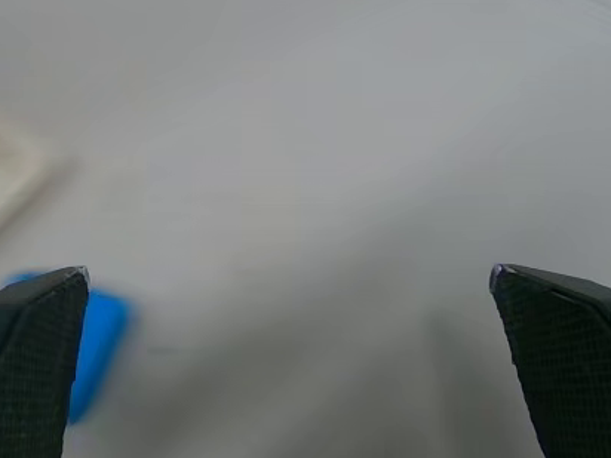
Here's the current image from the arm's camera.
Q: What is the distance between the camera and pixel <576, 354> in inches? Answer in a sentence.
A: It's about 3.2 in away.
Q: What is the distance between the camera and pixel <395, 347> in inches? Answer in a sentence.
A: It's about 5.2 in away.
Q: What is the distance between the camera and pixel <223, 246> in inches? Answer in a sentence.
A: It's about 6.0 in away.
Q: What is the distance between the camera and pixel <270, 424> in inches? Answer in a sentence.
A: It's about 4.8 in away.
